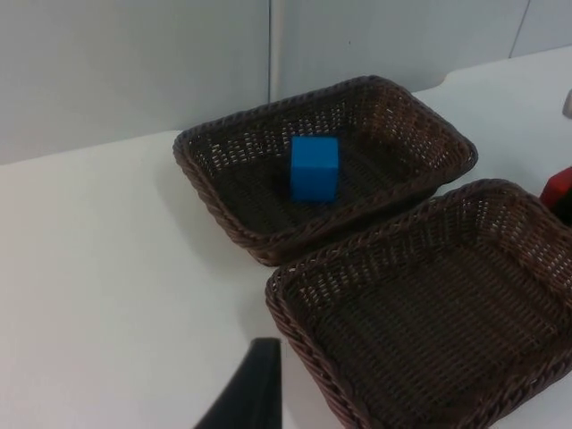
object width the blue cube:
4.8 cm
